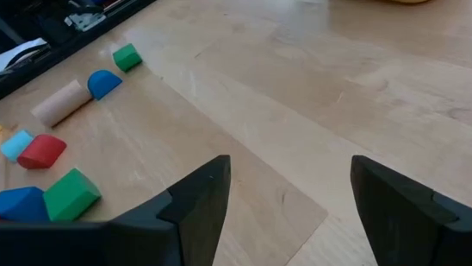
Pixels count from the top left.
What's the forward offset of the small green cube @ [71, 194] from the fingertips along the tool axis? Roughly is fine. roughly 8 centimeters
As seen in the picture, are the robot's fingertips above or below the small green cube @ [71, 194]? above
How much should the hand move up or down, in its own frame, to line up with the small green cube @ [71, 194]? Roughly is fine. 7 centimeters down
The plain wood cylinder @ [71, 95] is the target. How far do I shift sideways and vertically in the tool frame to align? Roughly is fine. 24 centimeters to the left; 4 centimeters down
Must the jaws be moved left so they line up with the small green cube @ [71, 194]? yep
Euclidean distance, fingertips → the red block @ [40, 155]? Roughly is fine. roughly 29 centimeters
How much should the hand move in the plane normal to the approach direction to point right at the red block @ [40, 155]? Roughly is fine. 24 centimeters to the left; 8 centimeters down
